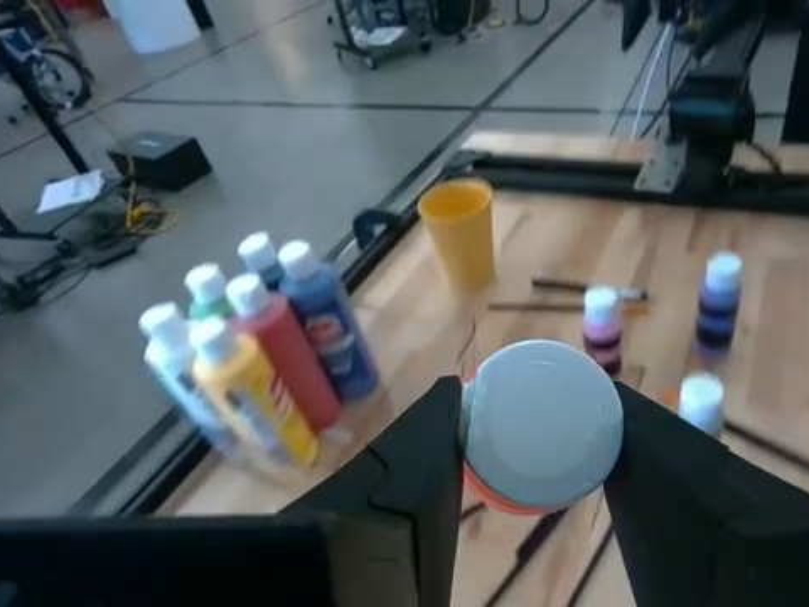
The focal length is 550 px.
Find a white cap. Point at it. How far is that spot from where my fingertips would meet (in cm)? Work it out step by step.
Where the fingertips would meet: pixel (530, 403), depth ≈ 11.0 cm
White cap: pixel (538, 418), depth ≈ 8.8 cm
Ahead = object depth − fingertip depth = 8.8 − 11.0 = -2.2 cm
Right of the fingertips ≈ -0.1 cm
Down from the fingertips ≈ -0.1 cm
Total distance = √(ahead² + right² + down²) = √((-2.2)² + (-0.1)² + (-0.1)²) = 2.2 cm
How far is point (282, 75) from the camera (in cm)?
433.3
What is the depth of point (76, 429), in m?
1.780
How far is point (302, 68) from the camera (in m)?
4.413
